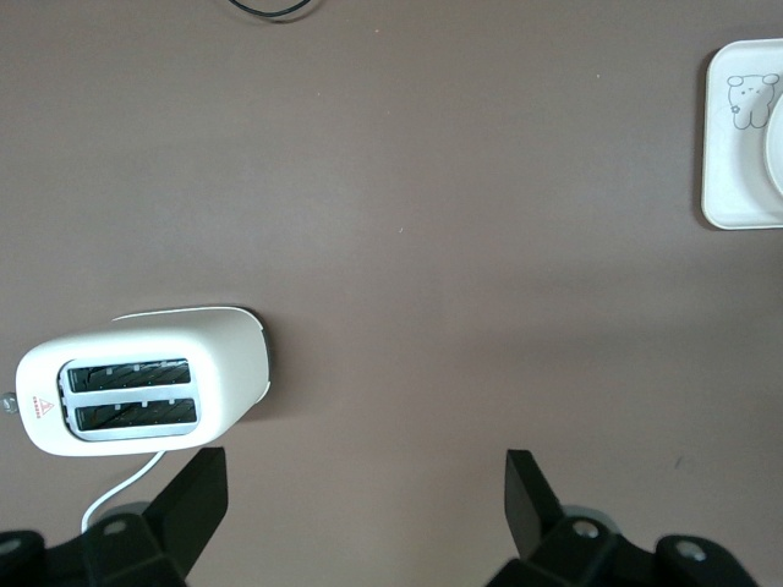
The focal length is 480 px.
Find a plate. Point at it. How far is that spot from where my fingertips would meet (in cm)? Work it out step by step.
Where the fingertips would meet: pixel (365, 478), depth ≈ 16.4 cm
Plate: pixel (743, 116), depth ≈ 57.5 cm
Forward = object depth - fingertip depth = 57.5 - 16.4 = 41.1 cm
Right of the fingertips ≈ 43.6 cm
Down from the fingertips ≈ -28.5 cm
Distance = √(forward² + right² + down²) = √(41.1² + 43.6² + (-28.5)²) = 66.4 cm
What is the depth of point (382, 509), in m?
0.648
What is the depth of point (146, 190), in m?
0.613
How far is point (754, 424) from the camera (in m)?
0.618
